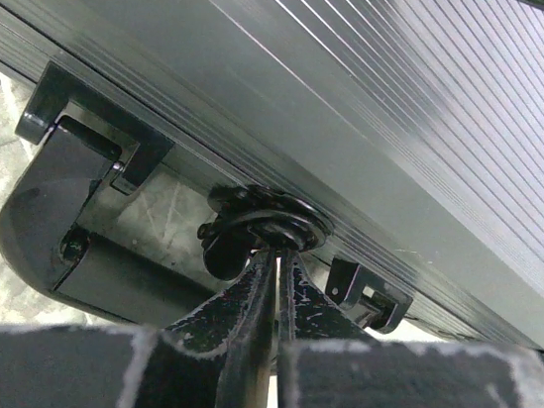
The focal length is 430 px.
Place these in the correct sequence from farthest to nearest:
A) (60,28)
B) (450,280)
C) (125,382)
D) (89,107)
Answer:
1. (450,280)
2. (89,107)
3. (60,28)
4. (125,382)

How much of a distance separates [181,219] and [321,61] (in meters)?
0.10

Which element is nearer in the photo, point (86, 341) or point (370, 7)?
point (86, 341)

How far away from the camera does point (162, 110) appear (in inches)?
4.32

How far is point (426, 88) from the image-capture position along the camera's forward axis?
11.6cm

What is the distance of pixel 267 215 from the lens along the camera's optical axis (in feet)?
0.43

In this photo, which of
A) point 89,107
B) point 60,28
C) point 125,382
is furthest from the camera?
point 89,107

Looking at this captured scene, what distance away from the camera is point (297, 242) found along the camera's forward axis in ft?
0.44

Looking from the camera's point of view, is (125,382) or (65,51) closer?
(125,382)

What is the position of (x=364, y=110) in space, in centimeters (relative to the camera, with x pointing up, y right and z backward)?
(2.2, 2.2, -10.1)

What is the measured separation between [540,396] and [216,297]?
0.08m

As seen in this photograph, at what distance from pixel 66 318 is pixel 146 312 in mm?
29

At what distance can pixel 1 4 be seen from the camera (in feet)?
0.31

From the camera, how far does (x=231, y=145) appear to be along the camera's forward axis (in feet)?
0.36

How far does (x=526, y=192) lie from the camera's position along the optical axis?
14.6 centimetres

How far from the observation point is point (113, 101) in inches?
4.54

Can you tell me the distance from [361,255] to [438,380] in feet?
0.41

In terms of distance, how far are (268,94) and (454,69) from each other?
65 mm

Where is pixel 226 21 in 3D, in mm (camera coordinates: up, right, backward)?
(35, -9, -83)

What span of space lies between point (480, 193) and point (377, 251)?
37 millimetres

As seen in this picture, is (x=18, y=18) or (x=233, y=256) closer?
(x=18, y=18)

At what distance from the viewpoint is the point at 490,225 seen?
5.16 inches

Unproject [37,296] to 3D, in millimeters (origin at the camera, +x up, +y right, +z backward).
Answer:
(-32, -81, -151)
